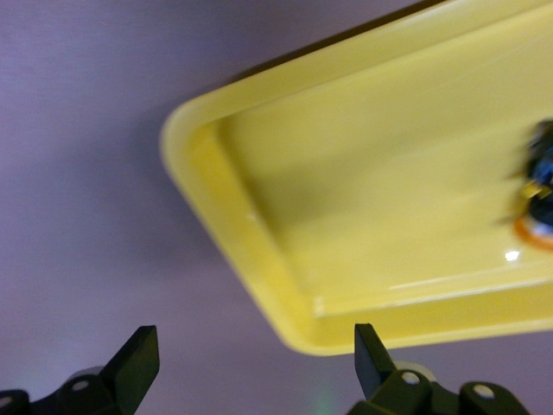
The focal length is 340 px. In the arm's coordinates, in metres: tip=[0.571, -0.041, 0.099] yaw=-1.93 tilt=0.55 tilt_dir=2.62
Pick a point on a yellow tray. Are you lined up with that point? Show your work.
Yellow tray: pixel (259, 251)
Going straight down, the gripper lands at: (275, 203)
Gap right in the picture ≈ -0.012 m
Gap up in the picture ≈ -0.037 m
Picture right, in the arm's axes = (cos(yaw), sin(yaw)) = (cos(-1.93), sin(-1.93)) = (-0.352, -0.936)
Picture up, in the arm's axes = (-sin(yaw), cos(yaw)) = (0.936, -0.352)
Move = gap right × picture right + gap up × picture up = -0.012 × (-0.352, -0.936) + (-0.037) × (0.936, -0.352) = (-0.030, 0.024) m
Target = tip + move = (0.571, -0.041) + (-0.030, 0.024) = (0.541, -0.017) m
Length of the move = √((-0.030)² + 0.024²) = 0.038 m
Lined up (within 0.02 m)? 0.038 ≥ 0.02, so no
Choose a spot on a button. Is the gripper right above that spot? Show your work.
Button: pixel (537, 202)
Going straight down, the gripper lands at: (275, 203)
Gap right in the picture ≈ 0.166 m
Gap up in the picture ≈ 0.023 m
Picture right, in the arm's axes = (cos(yaw), sin(yaw)) = (cos(-1.93), sin(-1.93)) = (-0.352, -0.936)
Picture up, in the arm's axes = (-sin(yaw), cos(yaw)) = (0.936, -0.352)
Move = gap right × picture right + gap up × picture up = 0.166 × (-0.352, -0.936) + 0.023 × (0.936, -0.352) = (-0.037, -0.163) m
Target = tip + move = (0.571, -0.041) + (-0.037, -0.163) = (0.534, -0.204) m
Length of the move = √((-0.037)² + (-0.163)²) = 0.167 m
Lined up (within 0.02 m)? 0.167 ≥ 0.02, so no
